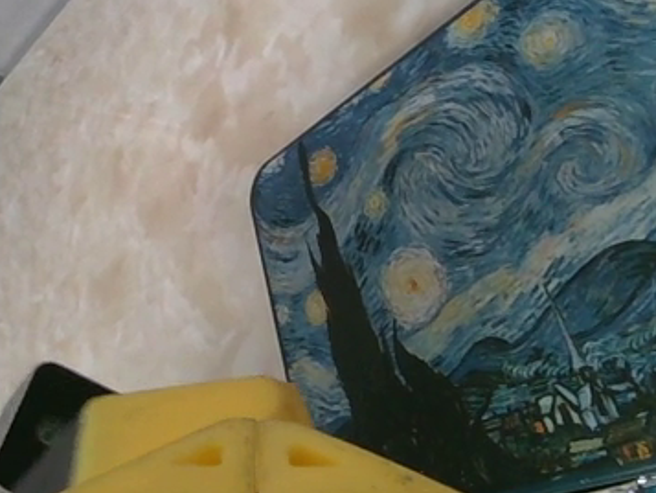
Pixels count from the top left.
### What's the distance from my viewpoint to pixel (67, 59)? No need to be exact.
That's 59 centimetres.

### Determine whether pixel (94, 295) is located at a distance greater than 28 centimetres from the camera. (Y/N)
Y

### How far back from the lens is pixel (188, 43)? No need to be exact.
Roughly 45 centimetres from the viewpoint.

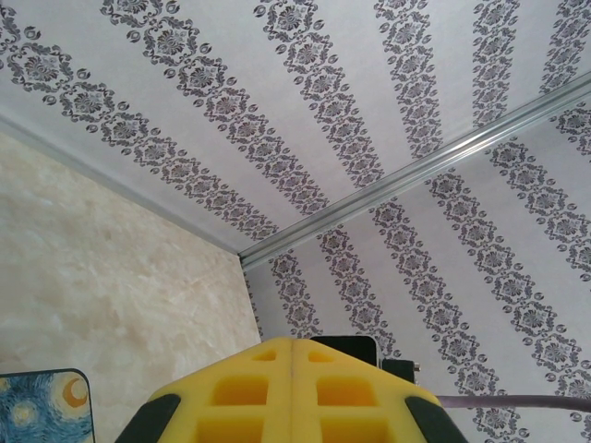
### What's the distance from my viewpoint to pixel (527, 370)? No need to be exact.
That's 60 centimetres.

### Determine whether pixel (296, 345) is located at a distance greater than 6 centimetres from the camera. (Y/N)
Y

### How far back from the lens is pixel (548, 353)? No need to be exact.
Roughly 60 centimetres from the viewpoint.

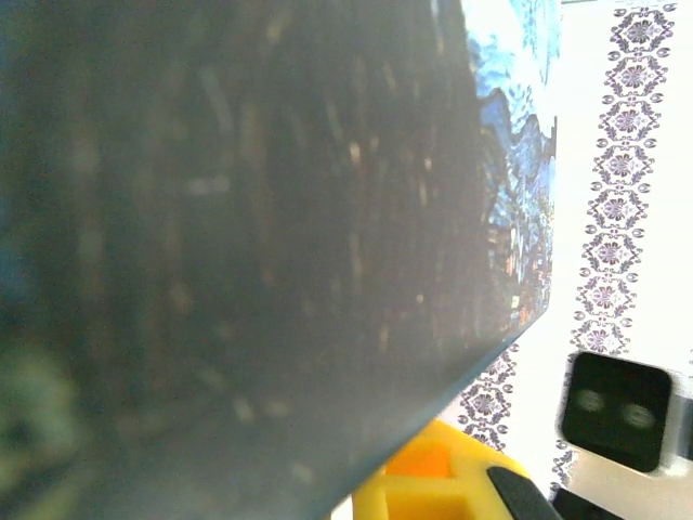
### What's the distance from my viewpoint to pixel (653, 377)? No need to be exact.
That's 17 centimetres.

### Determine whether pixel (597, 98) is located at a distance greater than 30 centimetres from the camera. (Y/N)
Y

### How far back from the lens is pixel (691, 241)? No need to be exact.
Roughly 53 centimetres from the viewpoint.

